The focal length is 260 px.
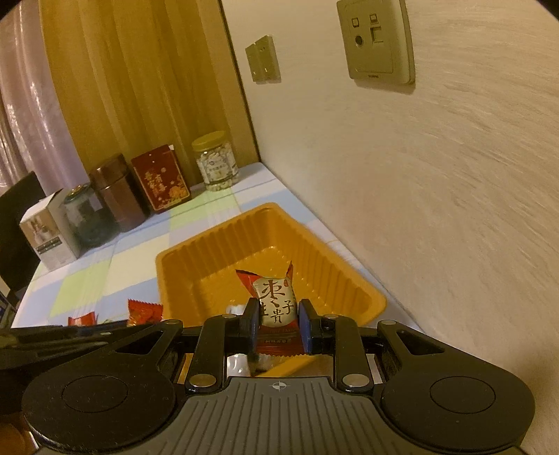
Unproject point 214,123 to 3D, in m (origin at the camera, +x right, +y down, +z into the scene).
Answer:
(-0.172, -0.333, 0.662)

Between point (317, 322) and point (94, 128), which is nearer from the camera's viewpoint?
point (317, 322)

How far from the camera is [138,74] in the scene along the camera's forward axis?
0.51 metres

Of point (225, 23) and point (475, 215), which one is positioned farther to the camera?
point (225, 23)

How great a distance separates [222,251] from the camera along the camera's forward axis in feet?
1.36

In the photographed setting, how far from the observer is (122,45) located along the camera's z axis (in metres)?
0.45

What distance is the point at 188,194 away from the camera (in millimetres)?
656

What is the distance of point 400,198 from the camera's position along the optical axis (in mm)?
235

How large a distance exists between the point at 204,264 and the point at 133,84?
533mm

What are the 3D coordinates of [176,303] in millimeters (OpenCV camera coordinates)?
(-130, 79, 319)

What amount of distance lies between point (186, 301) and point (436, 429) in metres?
0.36

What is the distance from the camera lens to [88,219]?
0.57 m

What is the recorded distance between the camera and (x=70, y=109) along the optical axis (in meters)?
0.48

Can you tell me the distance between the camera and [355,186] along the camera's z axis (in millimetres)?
313

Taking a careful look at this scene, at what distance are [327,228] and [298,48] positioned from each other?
0.30 metres

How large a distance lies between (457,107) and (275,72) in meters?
0.34

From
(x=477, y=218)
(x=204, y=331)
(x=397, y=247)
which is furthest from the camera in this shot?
(x=397, y=247)

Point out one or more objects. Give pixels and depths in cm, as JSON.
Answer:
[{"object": "orange ribbed plastic tray", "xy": [195, 252], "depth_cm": 39.8}]
